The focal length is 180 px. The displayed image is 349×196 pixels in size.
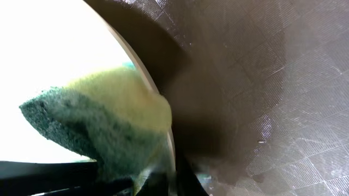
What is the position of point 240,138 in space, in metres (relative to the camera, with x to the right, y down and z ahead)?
(0.031, 0.019, 0.082)

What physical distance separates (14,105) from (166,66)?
13.4 centimetres

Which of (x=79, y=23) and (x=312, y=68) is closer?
(x=312, y=68)

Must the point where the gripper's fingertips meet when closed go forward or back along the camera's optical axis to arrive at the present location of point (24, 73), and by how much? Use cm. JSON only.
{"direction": "forward", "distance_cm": 3.1}

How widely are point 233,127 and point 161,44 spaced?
52mm

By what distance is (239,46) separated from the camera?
73mm

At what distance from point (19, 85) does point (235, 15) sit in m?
0.153

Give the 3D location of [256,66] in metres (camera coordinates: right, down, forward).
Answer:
(0.034, -0.013, 0.072)

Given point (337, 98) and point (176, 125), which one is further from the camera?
point (176, 125)

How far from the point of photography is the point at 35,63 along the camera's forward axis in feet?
0.395

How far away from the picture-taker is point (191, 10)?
0.249 ft

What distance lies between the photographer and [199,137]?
0.090 meters

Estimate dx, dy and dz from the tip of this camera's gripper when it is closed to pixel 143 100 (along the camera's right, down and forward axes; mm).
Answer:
(-15, -33, 0)

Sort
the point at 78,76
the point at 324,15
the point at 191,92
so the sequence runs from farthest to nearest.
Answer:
the point at 78,76
the point at 191,92
the point at 324,15

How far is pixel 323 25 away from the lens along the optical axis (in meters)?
0.062

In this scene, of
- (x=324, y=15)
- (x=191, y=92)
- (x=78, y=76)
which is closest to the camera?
(x=324, y=15)

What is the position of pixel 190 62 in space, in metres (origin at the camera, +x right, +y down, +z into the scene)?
(0.008, -0.016, 0.082)

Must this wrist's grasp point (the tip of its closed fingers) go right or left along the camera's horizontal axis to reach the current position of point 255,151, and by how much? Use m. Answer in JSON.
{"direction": "right", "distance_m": 0.038}

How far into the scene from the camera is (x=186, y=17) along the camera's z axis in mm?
77

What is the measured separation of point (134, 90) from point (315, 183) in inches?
3.69

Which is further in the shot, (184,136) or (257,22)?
(184,136)

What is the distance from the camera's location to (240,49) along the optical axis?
0.239ft

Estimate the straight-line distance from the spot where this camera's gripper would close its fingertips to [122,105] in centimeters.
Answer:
4.1

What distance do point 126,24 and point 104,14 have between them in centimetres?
1.5

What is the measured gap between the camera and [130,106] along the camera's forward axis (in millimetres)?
96

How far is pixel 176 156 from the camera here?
88 mm
